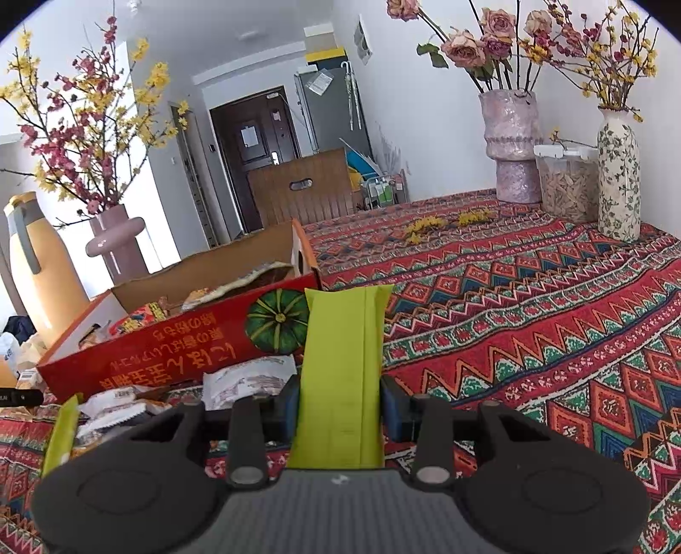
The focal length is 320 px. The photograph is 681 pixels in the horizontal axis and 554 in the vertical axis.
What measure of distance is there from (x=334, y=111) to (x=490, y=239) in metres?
2.865

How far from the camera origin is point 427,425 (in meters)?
0.077

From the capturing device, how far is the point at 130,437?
63 millimetres

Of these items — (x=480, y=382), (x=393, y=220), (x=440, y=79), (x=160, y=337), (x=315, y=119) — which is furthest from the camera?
(x=315, y=119)

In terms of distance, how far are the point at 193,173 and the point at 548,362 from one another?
13.060 ft

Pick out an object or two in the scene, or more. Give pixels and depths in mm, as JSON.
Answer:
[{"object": "lime-green flat pouch", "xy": [343, 367], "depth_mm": 123}]

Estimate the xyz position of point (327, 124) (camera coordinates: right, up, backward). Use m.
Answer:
(-0.134, 1.767, -2.694)

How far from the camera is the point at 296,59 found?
3.393 metres

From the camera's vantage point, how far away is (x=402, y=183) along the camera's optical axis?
1.974 metres

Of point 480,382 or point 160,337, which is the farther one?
point 160,337

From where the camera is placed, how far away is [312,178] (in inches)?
46.45

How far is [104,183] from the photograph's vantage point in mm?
462

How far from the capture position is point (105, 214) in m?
0.484

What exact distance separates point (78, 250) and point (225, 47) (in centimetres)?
295.1

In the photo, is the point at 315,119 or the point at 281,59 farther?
the point at 281,59

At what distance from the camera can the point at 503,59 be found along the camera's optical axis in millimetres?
383

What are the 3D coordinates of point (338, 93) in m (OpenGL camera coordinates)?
(-0.031, 2.047, -2.536)

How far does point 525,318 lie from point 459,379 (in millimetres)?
92
